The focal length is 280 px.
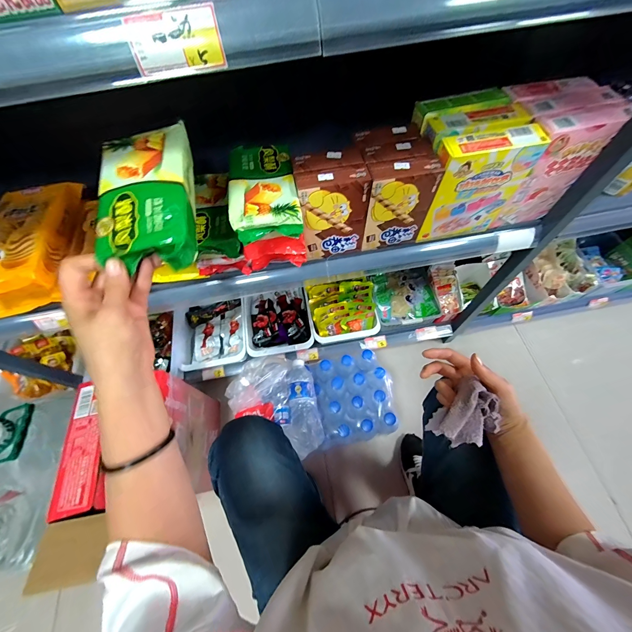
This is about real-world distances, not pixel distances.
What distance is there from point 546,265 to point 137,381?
43.98 inches

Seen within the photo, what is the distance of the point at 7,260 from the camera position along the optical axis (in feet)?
1.414

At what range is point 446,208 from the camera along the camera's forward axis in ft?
1.492

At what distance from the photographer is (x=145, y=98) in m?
0.644

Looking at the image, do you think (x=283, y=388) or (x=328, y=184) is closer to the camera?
(x=328, y=184)

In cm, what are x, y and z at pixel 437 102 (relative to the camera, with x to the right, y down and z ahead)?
(18.6, -32.7, 43.1)

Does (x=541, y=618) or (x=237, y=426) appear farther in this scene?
(x=237, y=426)

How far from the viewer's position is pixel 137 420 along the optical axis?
285mm

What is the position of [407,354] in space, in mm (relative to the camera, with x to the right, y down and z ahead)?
(339, 144, 1043)

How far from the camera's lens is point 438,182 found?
41.0 centimetres

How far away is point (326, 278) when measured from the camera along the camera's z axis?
542 millimetres

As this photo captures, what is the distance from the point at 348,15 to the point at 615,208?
0.701m

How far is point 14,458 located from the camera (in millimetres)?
520

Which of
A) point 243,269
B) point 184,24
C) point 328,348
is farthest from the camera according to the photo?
point 328,348

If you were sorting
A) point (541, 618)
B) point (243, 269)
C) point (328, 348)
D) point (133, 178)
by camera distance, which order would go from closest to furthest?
1. point (541, 618)
2. point (133, 178)
3. point (243, 269)
4. point (328, 348)

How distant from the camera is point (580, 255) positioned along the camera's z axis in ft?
2.986

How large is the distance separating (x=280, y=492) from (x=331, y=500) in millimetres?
451

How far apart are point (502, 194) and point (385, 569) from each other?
0.524 metres

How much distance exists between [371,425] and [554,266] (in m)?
0.757

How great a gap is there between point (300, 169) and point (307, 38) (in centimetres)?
17.4

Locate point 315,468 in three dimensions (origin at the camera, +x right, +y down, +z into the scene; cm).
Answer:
(-0.2, 46.1, 84.8)

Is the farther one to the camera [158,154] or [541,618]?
[158,154]

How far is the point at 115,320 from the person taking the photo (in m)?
0.270
